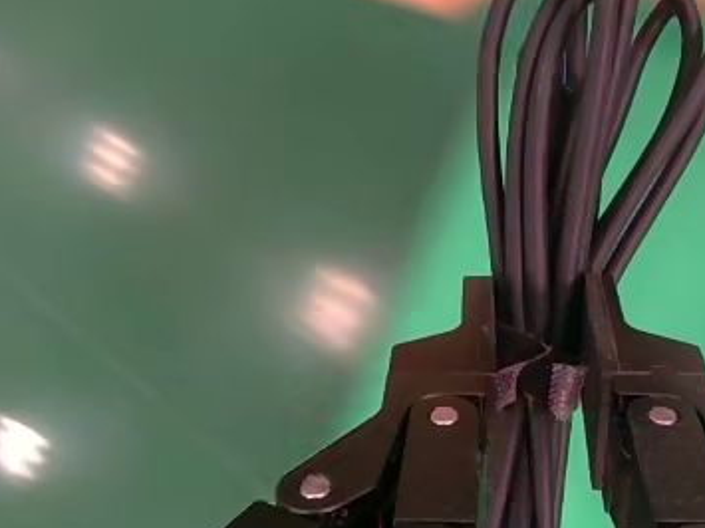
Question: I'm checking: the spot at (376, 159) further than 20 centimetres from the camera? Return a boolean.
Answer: True

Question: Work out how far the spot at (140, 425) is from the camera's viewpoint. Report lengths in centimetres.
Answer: The camera is 52.9 centimetres from the spot at (140, 425).

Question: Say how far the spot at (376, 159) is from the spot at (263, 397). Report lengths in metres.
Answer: approx 0.145 metres

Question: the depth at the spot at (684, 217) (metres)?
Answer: Maybe 0.351 metres.

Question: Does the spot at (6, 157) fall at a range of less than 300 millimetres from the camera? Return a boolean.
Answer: False

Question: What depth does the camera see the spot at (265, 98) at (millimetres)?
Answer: That's 482 millimetres.

